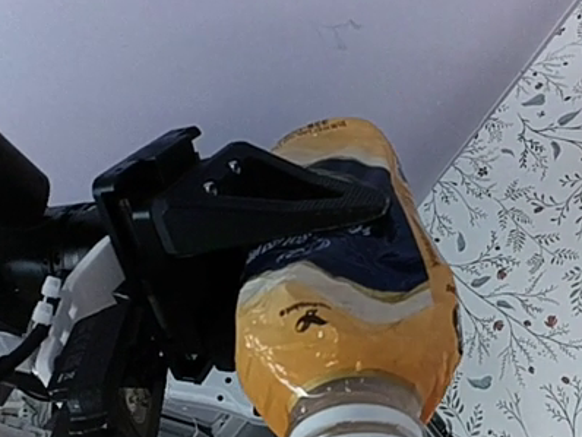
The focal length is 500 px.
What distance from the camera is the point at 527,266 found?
458mm

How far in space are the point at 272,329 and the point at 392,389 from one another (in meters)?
0.032

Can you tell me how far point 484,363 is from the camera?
0.442 meters

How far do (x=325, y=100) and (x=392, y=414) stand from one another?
523 millimetres

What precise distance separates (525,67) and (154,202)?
2.072ft

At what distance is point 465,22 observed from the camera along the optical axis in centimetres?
59.6

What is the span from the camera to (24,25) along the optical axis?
43.8 cm

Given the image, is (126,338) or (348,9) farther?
(348,9)

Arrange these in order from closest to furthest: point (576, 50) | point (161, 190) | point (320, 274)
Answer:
point (320, 274), point (161, 190), point (576, 50)

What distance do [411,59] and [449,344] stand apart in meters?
0.544

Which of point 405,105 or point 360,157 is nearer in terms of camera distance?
point 360,157

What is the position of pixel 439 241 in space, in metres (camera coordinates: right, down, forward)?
(0.173, 0.027, 0.565)

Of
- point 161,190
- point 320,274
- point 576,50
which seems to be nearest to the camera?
point 320,274

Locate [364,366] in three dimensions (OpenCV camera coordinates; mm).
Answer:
(16, 32, 105)

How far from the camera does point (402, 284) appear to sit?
0.130 metres

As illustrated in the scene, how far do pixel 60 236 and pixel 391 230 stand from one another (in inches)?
6.05

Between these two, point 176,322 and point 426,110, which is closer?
point 176,322

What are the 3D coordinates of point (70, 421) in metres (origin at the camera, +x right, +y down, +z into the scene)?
(-0.061, 0.053, 0.118)

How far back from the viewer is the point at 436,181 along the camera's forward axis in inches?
26.84

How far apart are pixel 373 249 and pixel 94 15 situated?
447 millimetres

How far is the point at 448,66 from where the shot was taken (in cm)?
61.4

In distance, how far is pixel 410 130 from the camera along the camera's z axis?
63.7 centimetres

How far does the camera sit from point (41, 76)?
46.7cm
